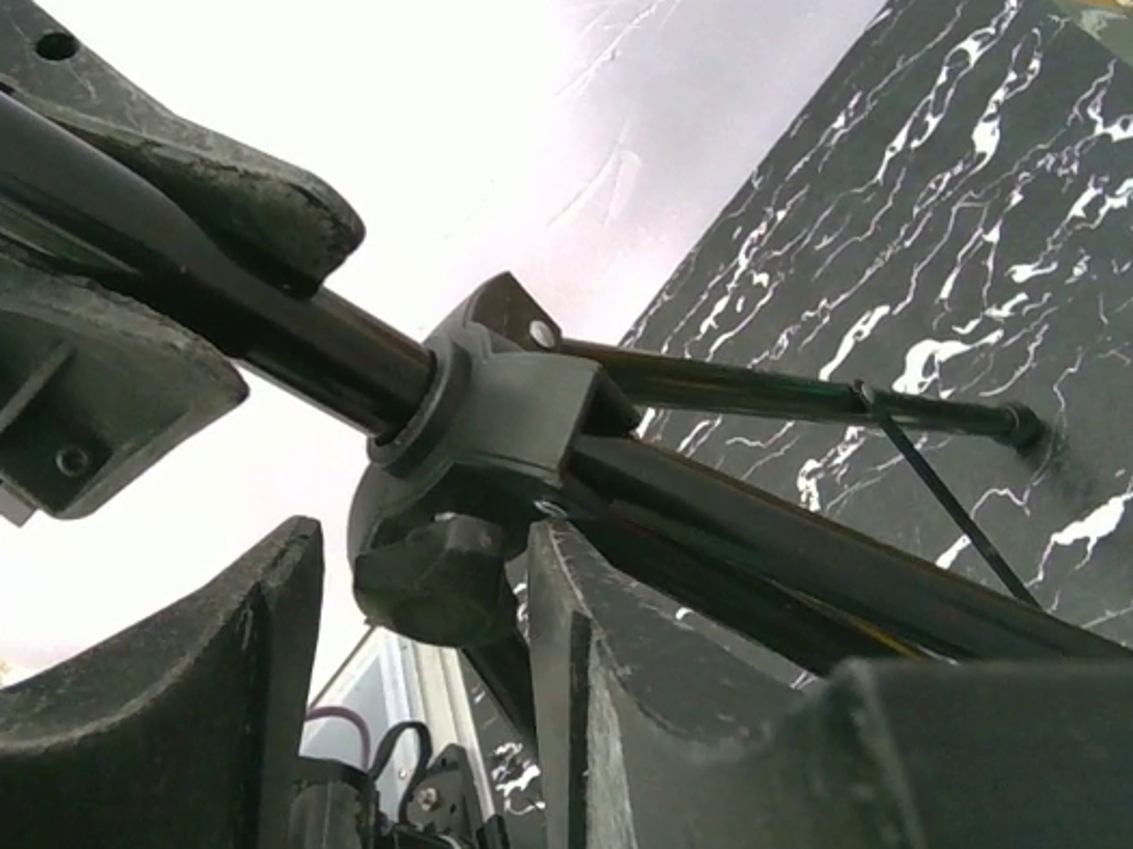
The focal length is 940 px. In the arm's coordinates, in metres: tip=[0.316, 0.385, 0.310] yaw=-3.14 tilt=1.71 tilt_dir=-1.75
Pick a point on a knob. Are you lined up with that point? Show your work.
Knob: at (438, 578)
Spot straight below the gripper: (429, 541)
Gap right in the image ≈ -0.002 m
Gap up in the image ≈ -0.004 m
Image right, in the arm's axes = (cos(yaw), sin(yaw)) = (cos(-3.14), sin(-3.14)) = (-1.000, -0.002)
Image up, in the arm's axes = (-sin(yaw), cos(yaw)) = (0.002, -1.000)
Move = gap right * image right + gap up * image up = -0.002 * (-1.000, -0.002) + (-0.004) * (0.002, -1.000) = (0.002, 0.004) m
New position = tip + move = (0.316, 0.385) + (0.002, 0.004) = (0.318, 0.389) m
Distance to move = sqrt(0.002^2 + 0.004^2) = 0.004 m
Lined up (within 0.02 m)? 0.004 < 0.02, so yes
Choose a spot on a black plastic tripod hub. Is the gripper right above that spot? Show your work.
Black plastic tripod hub: at (481, 425)
Spot straight below the gripper: (429, 541)
Gap right in the image ≈ 0.016 m
Gap up in the image ≈ 0.013 m
Image right, in the arm's axes = (cos(yaw), sin(yaw)) = (cos(-3.14), sin(-3.14)) = (-1.000, -0.002)
Image up, in the arm's axes = (-sin(yaw), cos(yaw)) = (0.002, -1.000)
Move = gap right * image right + gap up * image up = 0.016 * (-1.000, -0.002) + 0.013 * (0.002, -1.000) = (-0.016, -0.013) m
New position = tip + move = (0.316, 0.385) + (-0.016, -0.013) = (0.300, 0.372) m
Distance to move = sqrt((-0.016)^2 + (-0.013)^2) = 0.021 m
Lined up (within 0.02 m)? 0.021 >= 0.02, so no
